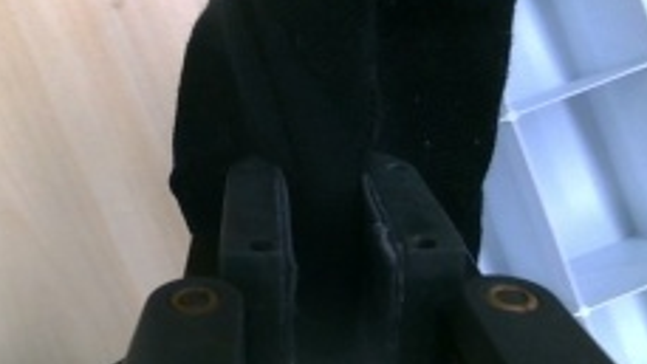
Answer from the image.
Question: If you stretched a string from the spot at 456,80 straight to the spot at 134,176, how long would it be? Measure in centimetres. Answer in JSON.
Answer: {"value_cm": 15.6}

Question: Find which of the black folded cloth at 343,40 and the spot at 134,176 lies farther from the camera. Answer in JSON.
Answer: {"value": "spot at 134,176"}

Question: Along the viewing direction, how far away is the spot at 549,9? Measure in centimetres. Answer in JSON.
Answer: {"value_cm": 27.3}

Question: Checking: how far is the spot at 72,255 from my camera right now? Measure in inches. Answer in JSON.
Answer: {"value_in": 9.9}

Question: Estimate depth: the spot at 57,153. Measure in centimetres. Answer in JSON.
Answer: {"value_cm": 25.0}

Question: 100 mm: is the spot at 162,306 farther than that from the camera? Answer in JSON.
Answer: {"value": false}

